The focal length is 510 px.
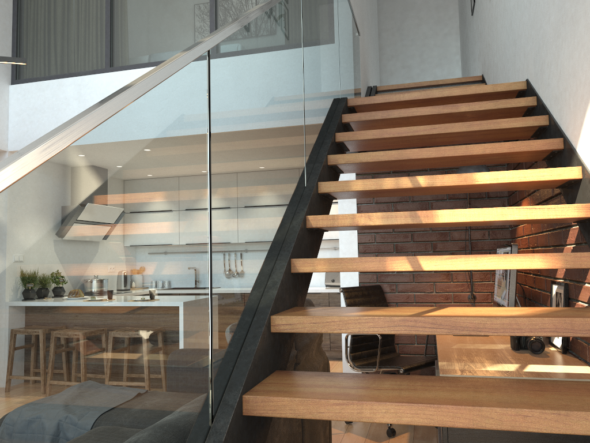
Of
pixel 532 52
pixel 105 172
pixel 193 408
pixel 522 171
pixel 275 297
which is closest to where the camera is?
pixel 105 172

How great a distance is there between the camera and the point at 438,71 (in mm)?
8282

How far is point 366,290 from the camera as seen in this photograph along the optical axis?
4076mm

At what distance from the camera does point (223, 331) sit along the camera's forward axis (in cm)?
132

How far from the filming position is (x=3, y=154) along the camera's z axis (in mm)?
5321

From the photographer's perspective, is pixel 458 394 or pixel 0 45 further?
pixel 0 45

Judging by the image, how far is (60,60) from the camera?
5.27 meters

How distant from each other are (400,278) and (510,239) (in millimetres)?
912

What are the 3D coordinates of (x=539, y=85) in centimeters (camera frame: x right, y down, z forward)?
(133, -74, 279)

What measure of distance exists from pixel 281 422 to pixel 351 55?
9.58ft

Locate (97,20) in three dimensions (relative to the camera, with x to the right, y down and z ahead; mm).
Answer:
(-2011, -2040, 5192)

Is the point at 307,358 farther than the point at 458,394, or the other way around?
the point at 307,358

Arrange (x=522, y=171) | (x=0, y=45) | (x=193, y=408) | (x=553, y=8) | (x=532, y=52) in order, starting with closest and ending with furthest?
(x=193, y=408) < (x=522, y=171) < (x=553, y=8) < (x=532, y=52) < (x=0, y=45)

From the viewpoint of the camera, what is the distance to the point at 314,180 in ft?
7.63

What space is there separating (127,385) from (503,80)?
393 cm

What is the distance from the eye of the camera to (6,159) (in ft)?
2.22

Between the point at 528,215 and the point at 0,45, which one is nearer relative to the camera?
the point at 528,215

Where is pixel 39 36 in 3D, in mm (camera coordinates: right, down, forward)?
(-2682, -1938, 5362)

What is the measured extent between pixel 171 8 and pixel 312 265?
4.08 meters

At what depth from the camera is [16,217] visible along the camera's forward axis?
2.21 ft

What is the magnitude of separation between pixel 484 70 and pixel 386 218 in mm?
3883

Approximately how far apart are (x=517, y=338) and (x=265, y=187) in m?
1.56

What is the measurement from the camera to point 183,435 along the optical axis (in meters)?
1.09
